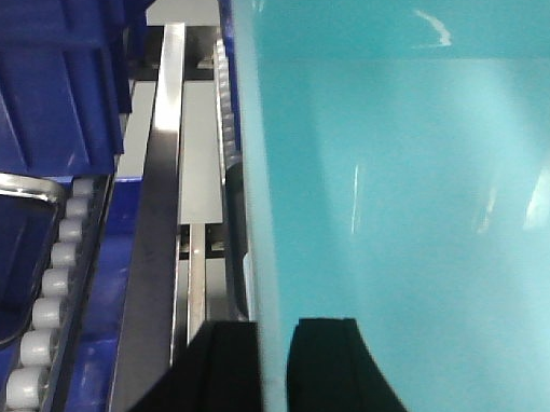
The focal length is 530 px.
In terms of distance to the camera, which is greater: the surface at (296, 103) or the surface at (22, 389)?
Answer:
surface at (22, 389)
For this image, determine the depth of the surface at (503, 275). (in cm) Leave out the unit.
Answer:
21.7
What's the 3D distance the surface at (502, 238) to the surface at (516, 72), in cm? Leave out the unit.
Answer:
7.5
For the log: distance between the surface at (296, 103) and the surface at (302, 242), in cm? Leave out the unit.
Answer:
6.3
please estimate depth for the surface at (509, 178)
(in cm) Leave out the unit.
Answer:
22.3
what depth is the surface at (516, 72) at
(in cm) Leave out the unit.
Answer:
23.6
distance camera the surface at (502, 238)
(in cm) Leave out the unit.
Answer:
21.8
